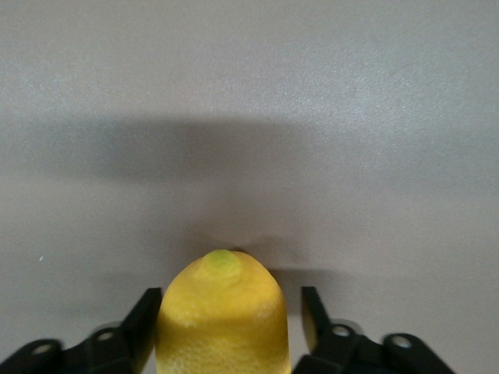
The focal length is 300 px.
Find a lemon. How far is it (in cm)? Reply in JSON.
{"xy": [222, 325], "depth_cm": 12.0}
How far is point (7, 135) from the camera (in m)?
0.161
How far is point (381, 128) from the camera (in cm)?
15.0
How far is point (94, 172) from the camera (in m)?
0.162
